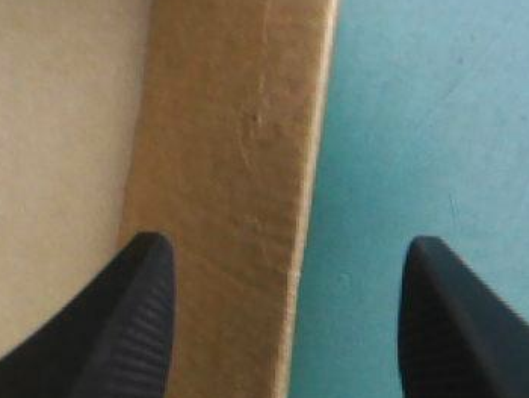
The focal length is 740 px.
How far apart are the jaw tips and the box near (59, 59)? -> My estimate: 181 mm.
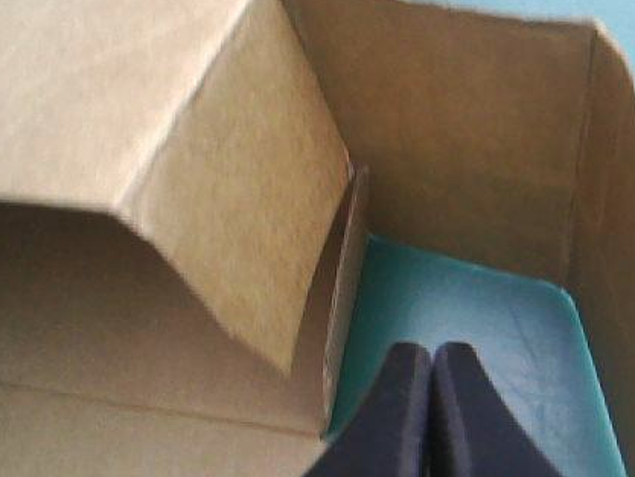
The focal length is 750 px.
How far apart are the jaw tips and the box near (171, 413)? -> My estimate: 275 mm.
